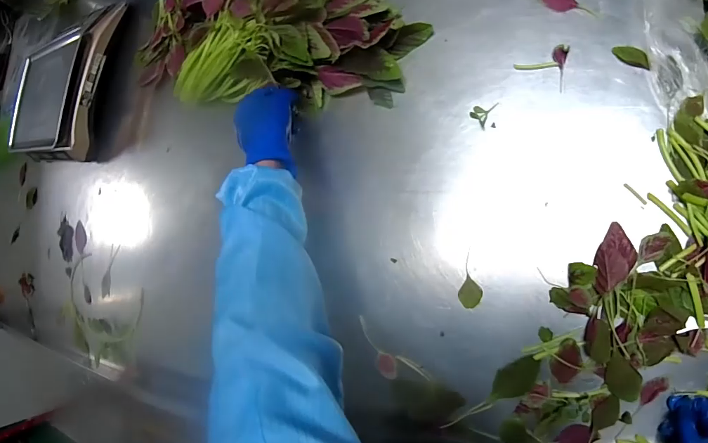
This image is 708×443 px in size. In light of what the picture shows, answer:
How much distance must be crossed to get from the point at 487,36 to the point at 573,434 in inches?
20.13

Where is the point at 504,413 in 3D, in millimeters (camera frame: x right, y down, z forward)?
(172, 235, 466)

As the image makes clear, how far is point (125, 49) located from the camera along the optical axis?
805mm

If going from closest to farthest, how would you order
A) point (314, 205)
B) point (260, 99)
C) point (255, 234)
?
point (255, 234) → point (260, 99) → point (314, 205)

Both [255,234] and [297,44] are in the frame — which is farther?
[297,44]

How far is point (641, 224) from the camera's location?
40.4 centimetres

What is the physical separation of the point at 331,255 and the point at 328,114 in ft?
0.608

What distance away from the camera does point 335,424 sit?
0.279 meters

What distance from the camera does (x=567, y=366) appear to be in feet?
1.426

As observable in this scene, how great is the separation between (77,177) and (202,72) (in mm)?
493

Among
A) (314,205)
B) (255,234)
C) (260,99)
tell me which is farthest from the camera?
(314,205)

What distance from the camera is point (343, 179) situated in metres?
0.555

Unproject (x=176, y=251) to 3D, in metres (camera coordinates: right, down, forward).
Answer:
(-0.301, 0.047, 0.682)

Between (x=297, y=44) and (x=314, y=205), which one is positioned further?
(x=314, y=205)

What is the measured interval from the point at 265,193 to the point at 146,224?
414mm

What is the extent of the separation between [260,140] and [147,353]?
49.5 cm

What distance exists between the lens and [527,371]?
45.3 cm

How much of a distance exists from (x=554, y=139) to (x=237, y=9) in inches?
18.18

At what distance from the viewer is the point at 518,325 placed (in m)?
0.459

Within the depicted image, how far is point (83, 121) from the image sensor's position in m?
0.750

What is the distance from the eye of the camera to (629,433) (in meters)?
0.405

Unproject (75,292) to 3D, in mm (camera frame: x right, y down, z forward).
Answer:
(-650, 147, 828)
